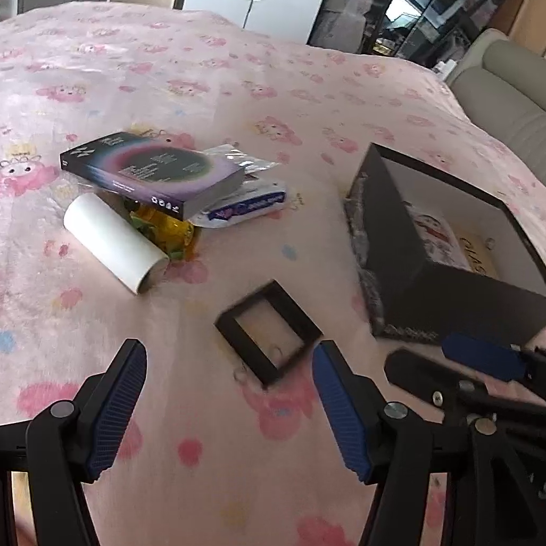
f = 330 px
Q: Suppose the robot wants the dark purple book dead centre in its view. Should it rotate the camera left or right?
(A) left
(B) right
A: (A)
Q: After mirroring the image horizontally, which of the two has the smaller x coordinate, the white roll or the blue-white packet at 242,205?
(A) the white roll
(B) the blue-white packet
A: (B)
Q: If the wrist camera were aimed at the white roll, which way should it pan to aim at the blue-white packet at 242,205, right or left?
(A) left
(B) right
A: (B)
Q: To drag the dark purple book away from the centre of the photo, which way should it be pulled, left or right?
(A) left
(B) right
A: (A)
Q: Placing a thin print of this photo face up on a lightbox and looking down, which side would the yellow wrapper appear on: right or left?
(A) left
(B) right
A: (A)
